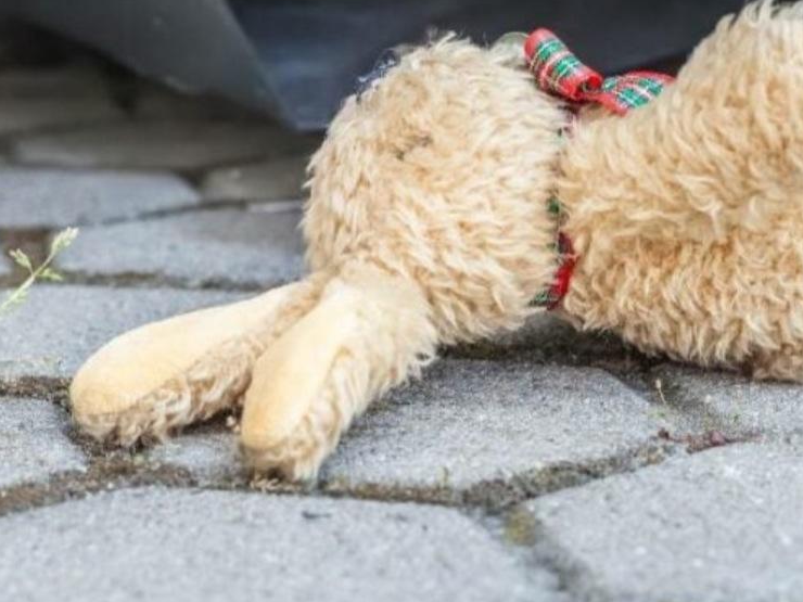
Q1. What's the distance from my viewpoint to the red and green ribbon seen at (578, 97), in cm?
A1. 108.5 cm

